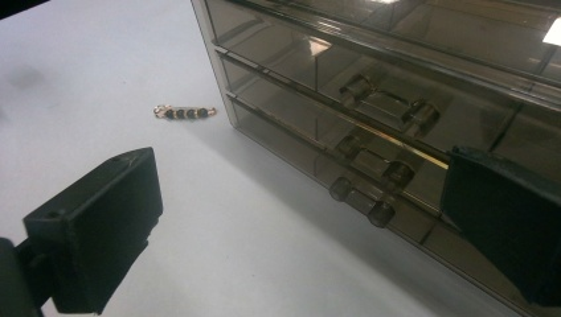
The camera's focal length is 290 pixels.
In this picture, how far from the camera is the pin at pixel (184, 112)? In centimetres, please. 23.7cm
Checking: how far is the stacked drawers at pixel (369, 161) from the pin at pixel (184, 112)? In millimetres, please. 162mm
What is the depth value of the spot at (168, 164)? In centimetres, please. 21.0cm
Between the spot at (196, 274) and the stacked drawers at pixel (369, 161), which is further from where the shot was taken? The spot at (196, 274)
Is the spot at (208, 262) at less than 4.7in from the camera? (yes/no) No
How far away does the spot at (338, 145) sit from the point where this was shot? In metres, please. 0.139m
